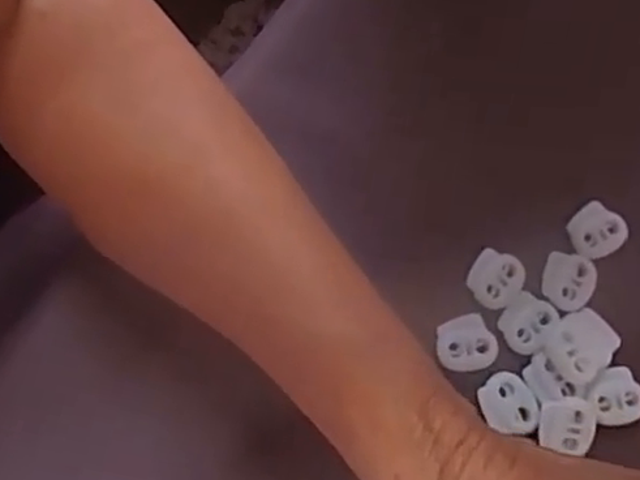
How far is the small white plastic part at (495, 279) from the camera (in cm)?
29.6
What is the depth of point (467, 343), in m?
0.285
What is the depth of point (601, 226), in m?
0.300
